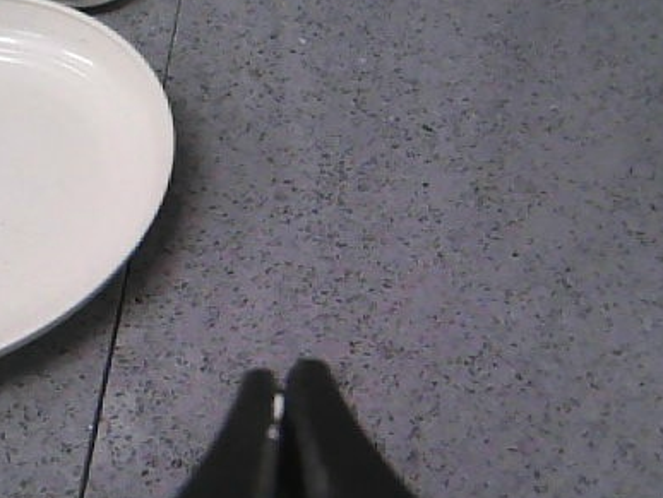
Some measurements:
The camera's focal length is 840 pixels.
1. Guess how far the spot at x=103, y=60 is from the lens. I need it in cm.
36.2 centimetres.
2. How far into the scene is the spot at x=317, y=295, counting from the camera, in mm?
Estimated at 317 millimetres.
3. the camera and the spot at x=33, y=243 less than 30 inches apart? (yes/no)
yes
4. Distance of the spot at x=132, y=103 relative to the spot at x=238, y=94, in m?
Estimated: 0.052 metres.
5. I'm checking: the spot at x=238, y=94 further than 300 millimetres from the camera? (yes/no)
yes
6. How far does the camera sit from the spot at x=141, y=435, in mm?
Depth: 281 millimetres.
